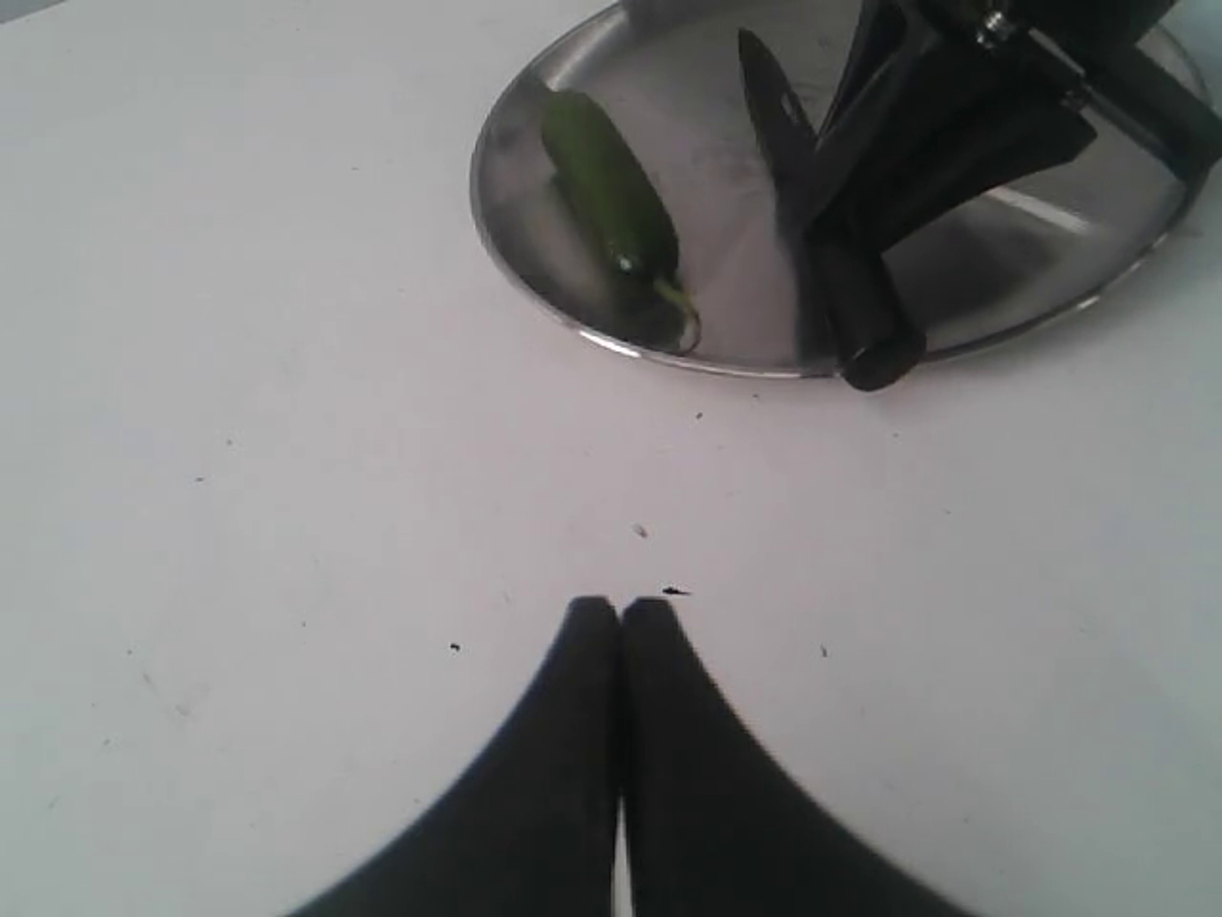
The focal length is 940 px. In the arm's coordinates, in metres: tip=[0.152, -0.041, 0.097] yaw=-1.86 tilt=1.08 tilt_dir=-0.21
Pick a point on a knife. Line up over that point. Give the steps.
Knife: at (863, 325)
Going straight down, the gripper lands at: (695, 897)
Error right in the image: about 0.059 m
Error up in the image: about 0.140 m
Image right, in the arm's axes = (cos(yaw), sin(yaw)) = (cos(-1.86), sin(-1.86)) = (-0.285, -0.958)
Image up, in the arm's axes = (-sin(yaw), cos(yaw)) = (0.958, -0.285)
Move = error right * image right + error up * image up = 0.059 * (-0.285, -0.958) + 0.140 * (0.958, -0.285) = (0.117, -0.096) m
New position = tip + move = (0.152, -0.041) + (0.117, -0.096) = (0.269, -0.137) m
Distance to move = sqrt(0.117^2 + (-0.096)^2) = 0.151 m
Already lined up (within 0.02 m)? 0.151 >= 0.02, so no
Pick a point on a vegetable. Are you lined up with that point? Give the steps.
Vegetable: at (606, 191)
Going straight down, the gripper lands at: (695, 897)
Error right in the image: about -0.016 m
Error up in the image: about 0.222 m
Image right, in the arm's axes = (cos(yaw), sin(yaw)) = (cos(-1.86), sin(-1.86)) = (-0.285, -0.958)
Image up, in the arm's axes = (-sin(yaw), cos(yaw)) = (0.958, -0.285)
Move = error right * image right + error up * image up = -0.016 * (-0.285, -0.958) + 0.222 * (0.958, -0.285) = (0.217, -0.048) m
New position = tip + move = (0.152, -0.041) + (0.217, -0.048) = (0.369, -0.089) m
Distance to move = sqrt(0.217^2 + (-0.048)^2) = 0.222 m
Lined up (within 0.02 m)? 0.222 >= 0.02, so no
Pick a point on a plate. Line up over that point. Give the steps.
Plate: at (1079, 249)
Going straight down, the gripper lands at: (695, 897)
Error right in the image: about 0.135 m
Error up in the image: about 0.185 m
Image right, in the arm's axes = (cos(yaw), sin(yaw)) = (cos(-1.86), sin(-1.86)) = (-0.285, -0.958)
Image up, in the arm's axes = (-sin(yaw), cos(yaw)) = (0.958, -0.285)
Move = error right * image right + error up * image up = 0.135 * (-0.285, -0.958) + 0.185 * (0.958, -0.285) = (0.139, -0.182) m
New position = tip + move = (0.152, -0.041) + (0.139, -0.182) = (0.291, -0.223) m
Distance to move = sqrt(0.139^2 + (-0.182)^2) = 0.229 m
Already lined up (within 0.02 m)? 0.229 >= 0.02, so no
